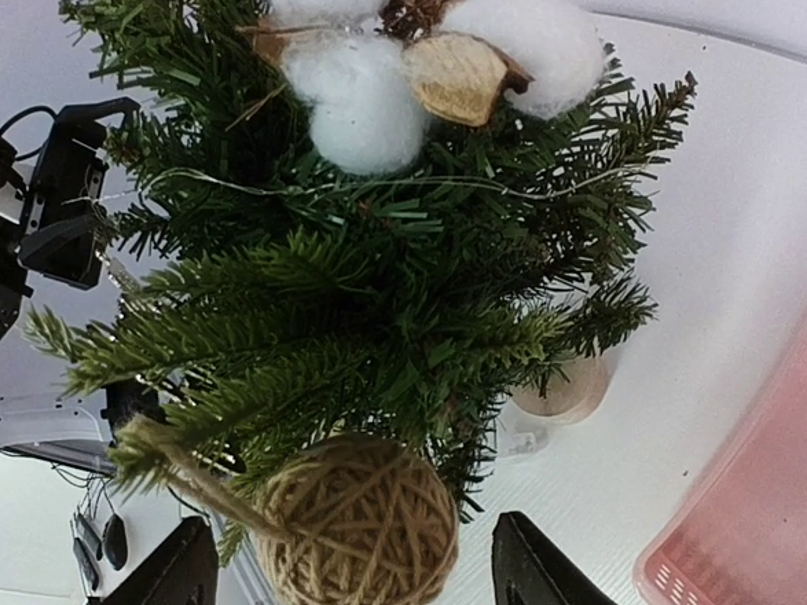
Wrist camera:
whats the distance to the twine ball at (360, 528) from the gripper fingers That's about 0.4 centimetres.
